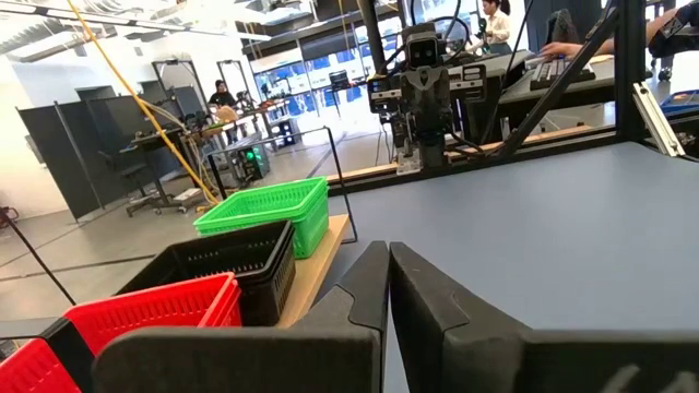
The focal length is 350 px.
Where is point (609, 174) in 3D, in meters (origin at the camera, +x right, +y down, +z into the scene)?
(0.403, -0.041, 0.547)

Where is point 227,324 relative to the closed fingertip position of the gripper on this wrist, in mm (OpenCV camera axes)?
(-105, 76, 158)

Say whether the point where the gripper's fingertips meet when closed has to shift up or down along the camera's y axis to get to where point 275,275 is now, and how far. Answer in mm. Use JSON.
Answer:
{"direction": "down", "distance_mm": 50}

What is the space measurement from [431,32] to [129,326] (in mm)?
555

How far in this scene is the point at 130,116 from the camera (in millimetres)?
4319

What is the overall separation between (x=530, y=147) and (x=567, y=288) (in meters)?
0.439

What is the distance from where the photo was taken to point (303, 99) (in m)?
4.856

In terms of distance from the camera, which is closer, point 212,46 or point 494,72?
point 494,72

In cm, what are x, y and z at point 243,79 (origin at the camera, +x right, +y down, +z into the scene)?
(-147.4, -163.2, 474.7)

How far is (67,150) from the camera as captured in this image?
435.6cm

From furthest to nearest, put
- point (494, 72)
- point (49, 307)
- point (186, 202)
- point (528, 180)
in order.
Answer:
1. point (186, 202)
2. point (49, 307)
3. point (494, 72)
4. point (528, 180)

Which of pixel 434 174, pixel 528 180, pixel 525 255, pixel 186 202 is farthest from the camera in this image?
pixel 186 202

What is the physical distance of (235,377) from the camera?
3.7 cm

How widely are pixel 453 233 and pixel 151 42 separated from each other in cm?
525.4

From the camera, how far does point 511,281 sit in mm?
375

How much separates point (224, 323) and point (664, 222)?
1.567 ft

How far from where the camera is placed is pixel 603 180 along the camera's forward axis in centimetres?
53.3

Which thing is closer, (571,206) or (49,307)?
(571,206)

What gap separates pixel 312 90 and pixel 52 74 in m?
3.303

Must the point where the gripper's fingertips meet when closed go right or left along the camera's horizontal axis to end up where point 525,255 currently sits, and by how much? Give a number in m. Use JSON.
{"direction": "right", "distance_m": 0.191}

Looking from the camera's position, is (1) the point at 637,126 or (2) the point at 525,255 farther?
(1) the point at 637,126

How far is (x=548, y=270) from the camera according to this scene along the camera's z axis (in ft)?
1.229

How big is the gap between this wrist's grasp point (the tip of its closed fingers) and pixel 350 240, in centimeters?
45.3

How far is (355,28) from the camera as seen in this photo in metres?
4.577

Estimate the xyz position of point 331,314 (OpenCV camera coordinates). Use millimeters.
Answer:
(-4, 20, 63)

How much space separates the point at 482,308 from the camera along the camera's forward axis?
0.214ft

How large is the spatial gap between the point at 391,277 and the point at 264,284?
0.238 metres
